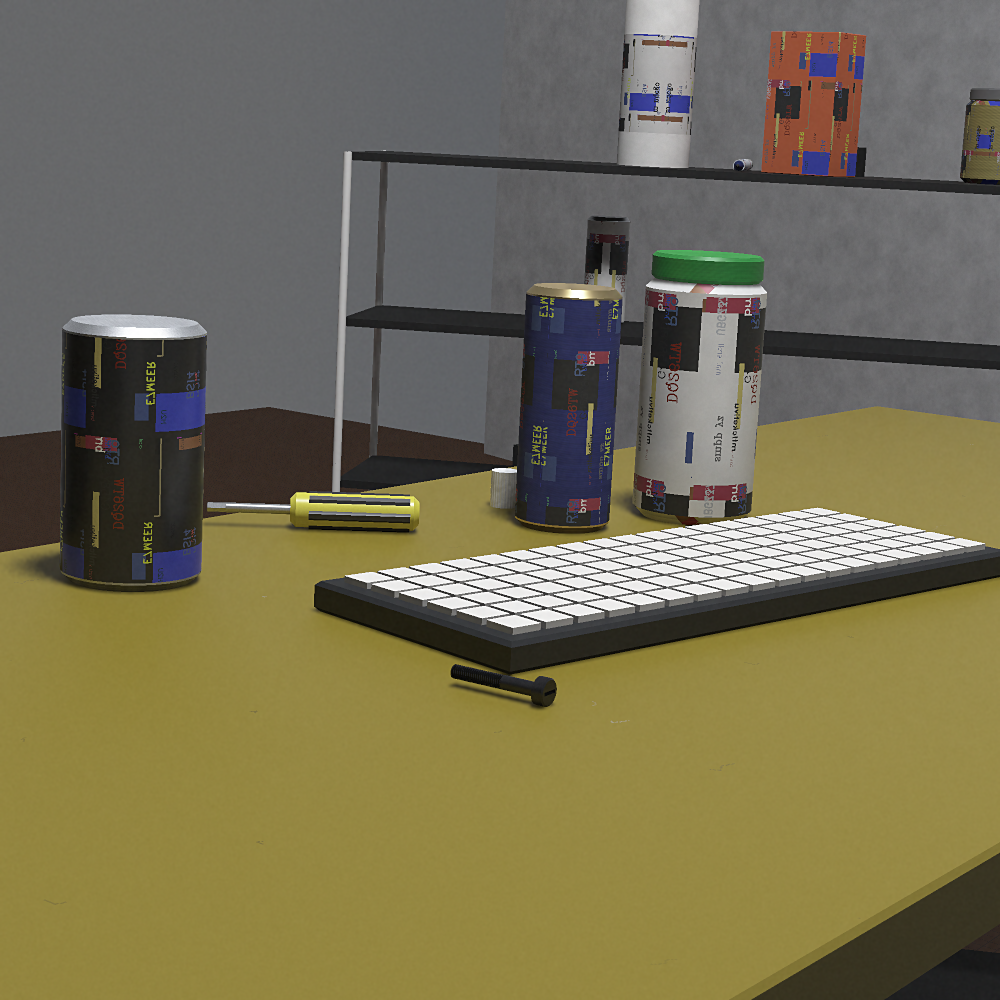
closer one (the point at (777,110), the cap seen at (503,488)): the cap seen at (503,488)
the can seen at (568,407) depth value: 1.110 m
est. distance the point at (777,110) to the can seen at (568,407): 1.406 m
the screwdriver seen at (339,511) z-depth: 1.096 m
depth of the keyboard seen at (652,586): 0.930 m
estimated 3D distance, the cap seen at (503,488) to the keyboard seen at (652,586): 0.271 m
the point at (869,562) distance from lens: 1.007 m
the point at (350,485) depth value: 2.521 m
